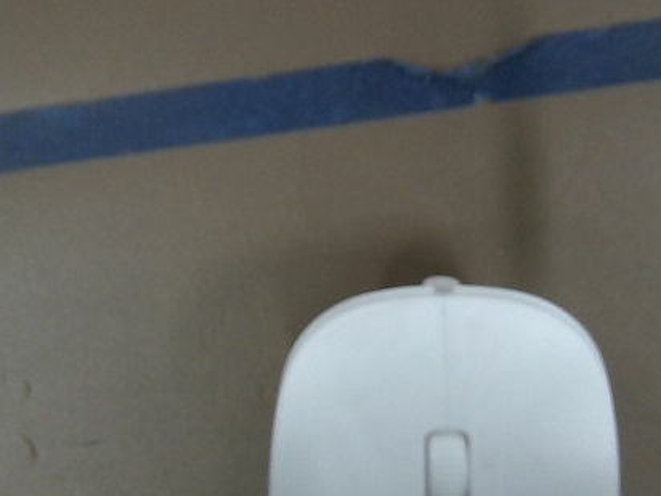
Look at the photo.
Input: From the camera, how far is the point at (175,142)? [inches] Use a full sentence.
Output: The camera sees the point at (175,142) at a depth of 5.3 inches.
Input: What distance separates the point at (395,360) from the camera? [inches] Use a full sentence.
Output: The scene depth at the point at (395,360) is 4.9 inches.
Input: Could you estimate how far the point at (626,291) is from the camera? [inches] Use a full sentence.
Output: The point at (626,291) lies at roughly 5.5 inches from the camera.
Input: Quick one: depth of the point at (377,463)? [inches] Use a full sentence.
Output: From where the picture was taken, the point at (377,463) is about 5.0 inches away.
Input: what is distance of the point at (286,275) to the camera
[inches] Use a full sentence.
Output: The camera is separated from the point at (286,275) by 5.6 inches.
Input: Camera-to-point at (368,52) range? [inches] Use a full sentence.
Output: The point at (368,52) is at a depth of 5.1 inches.
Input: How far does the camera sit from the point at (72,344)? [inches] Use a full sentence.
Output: The point at (72,344) appears at a camera distance of 5.8 inches.
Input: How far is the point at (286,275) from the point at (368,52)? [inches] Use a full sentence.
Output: The vector from the point at (286,275) to the point at (368,52) has a length of 1.7 inches.
